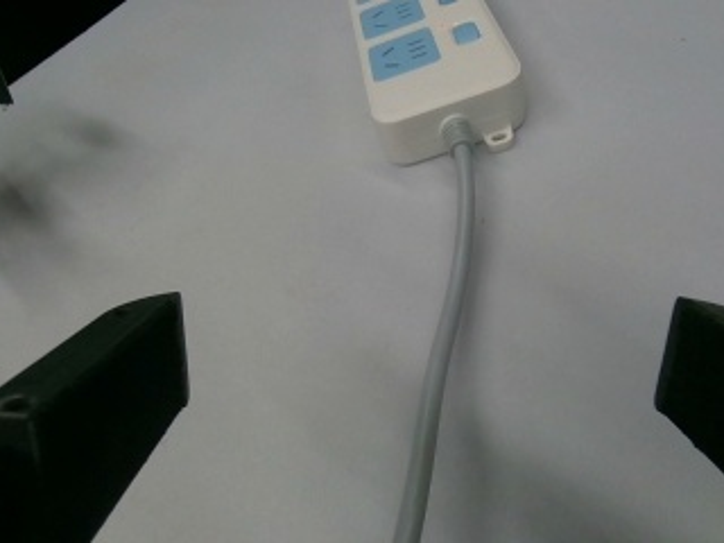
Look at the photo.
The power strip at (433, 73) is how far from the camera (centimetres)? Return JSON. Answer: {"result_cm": 23.1}
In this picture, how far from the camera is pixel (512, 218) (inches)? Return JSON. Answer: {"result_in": 8.1}
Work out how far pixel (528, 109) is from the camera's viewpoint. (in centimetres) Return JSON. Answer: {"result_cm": 23.8}
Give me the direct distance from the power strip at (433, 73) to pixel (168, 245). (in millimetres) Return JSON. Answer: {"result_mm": 166}
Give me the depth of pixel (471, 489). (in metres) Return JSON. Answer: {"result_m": 0.152}
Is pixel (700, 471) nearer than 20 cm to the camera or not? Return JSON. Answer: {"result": true}
